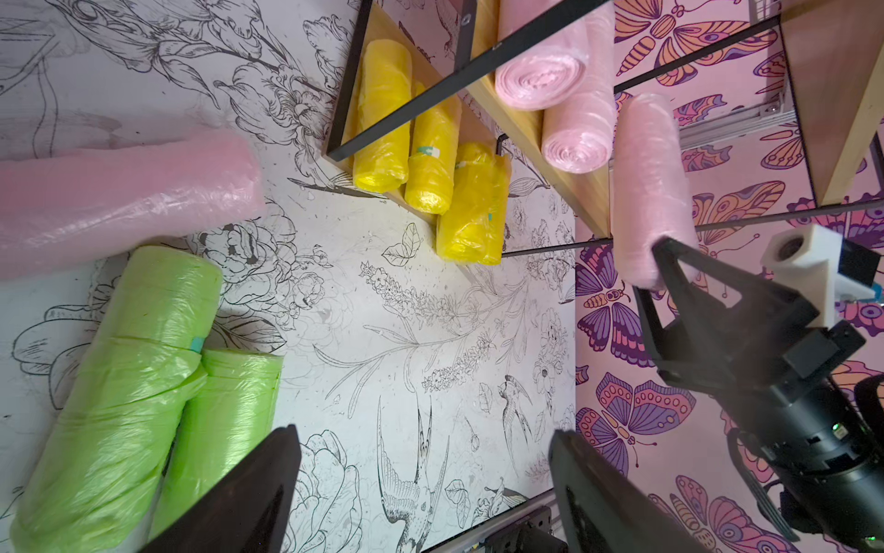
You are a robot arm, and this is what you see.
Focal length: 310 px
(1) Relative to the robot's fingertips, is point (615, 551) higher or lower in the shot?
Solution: Lower.
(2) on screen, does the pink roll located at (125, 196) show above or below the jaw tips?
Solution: Above.
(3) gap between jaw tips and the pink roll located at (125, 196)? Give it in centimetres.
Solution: 20.1 centimetres.
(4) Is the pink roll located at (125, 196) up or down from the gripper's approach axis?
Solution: Up.
